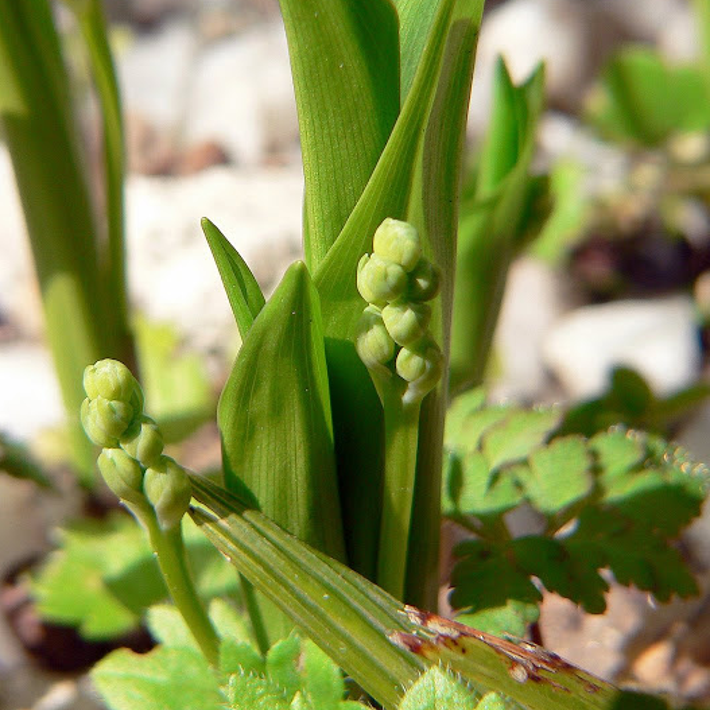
### What's the overall length of the young plant sprout at (399, 372)? Answer in a sentence.
From one end to the other, the young plant sprout at (399, 372) is roughly 5.2 cm.

### the depth at the green leaf at (407, 152)? Answer in a sentence.
The distance from the camera to the green leaf at (407, 152) comes out to 23.1 cm.

### How far apart, point to point, are the green stem at (113, 171) and the young plant sprout at (399, 372)? Answer in a sentence.
Going straight from the green stem at (113, 171) to the young plant sprout at (399, 372) covers 11.7 cm.

